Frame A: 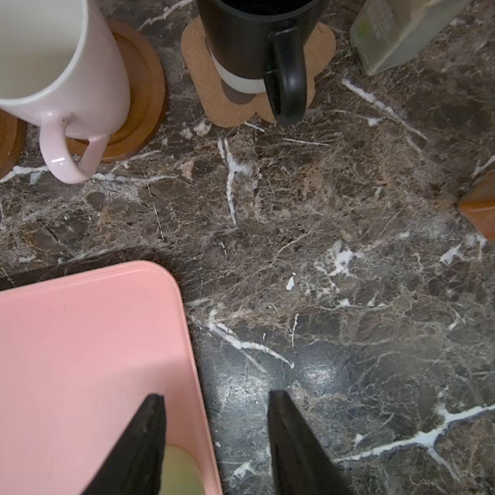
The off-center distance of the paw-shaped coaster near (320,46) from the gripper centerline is 8.9cm right.
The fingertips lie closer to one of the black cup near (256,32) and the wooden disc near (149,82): the black cup.
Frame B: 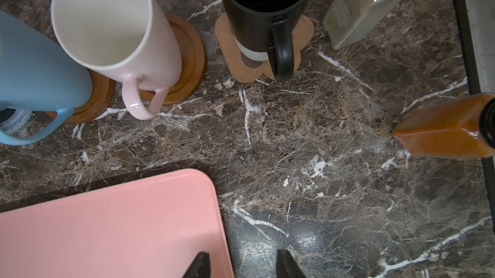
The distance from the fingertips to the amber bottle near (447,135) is 22.5cm.
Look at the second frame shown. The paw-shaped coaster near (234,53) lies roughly 23.1cm from the fingertips.
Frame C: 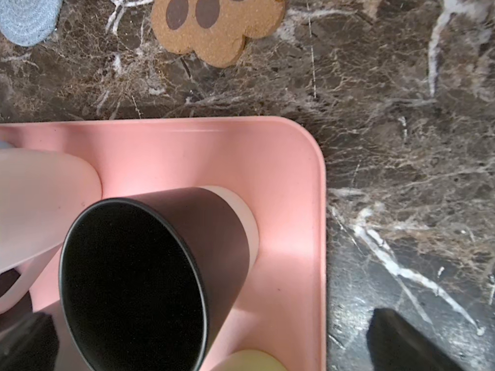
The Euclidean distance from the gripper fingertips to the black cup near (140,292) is 13.1cm.
